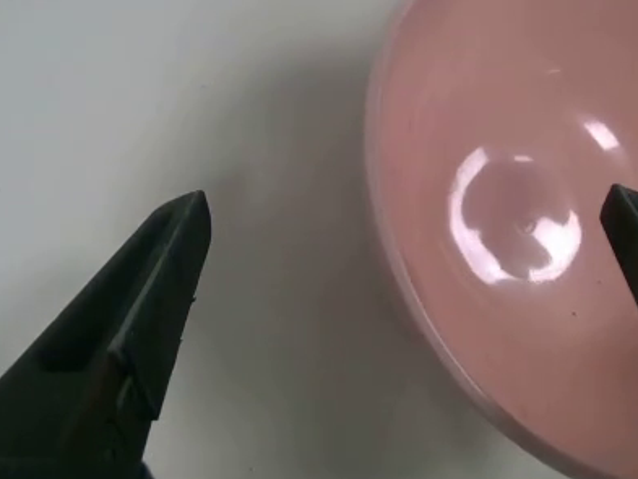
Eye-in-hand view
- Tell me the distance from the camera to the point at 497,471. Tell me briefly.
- Depth: 18.1 cm.
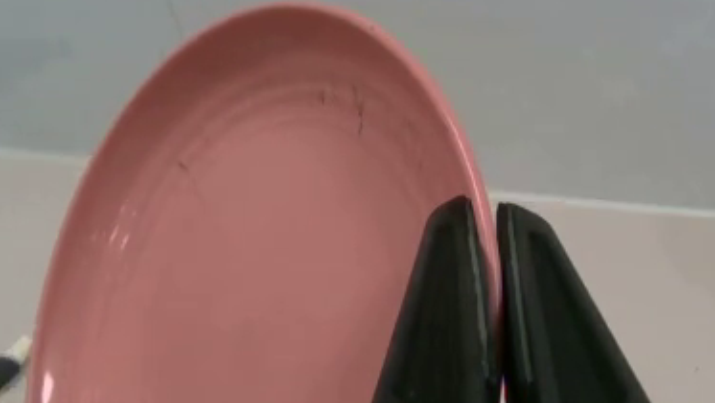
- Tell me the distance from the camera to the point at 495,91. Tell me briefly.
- Depth: 62.4 cm.
